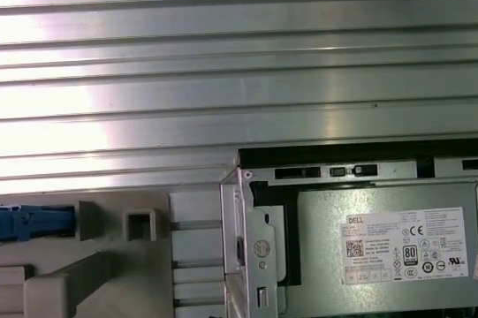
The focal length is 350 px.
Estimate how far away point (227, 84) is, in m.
0.372
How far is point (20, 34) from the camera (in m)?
0.368
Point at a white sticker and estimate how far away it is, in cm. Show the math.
Pixel: (410, 245)
Edges: (342, 250), (465, 241)
Size in the image = sqrt((465 - 342)^2 + (250 - 241)^2) = 123 px
Actual size: about 7.6 cm
Distance from the camera = focal length * actual size / size in the image = 350 * 7.6 / 123 = 21.6 cm
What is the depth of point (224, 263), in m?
0.356
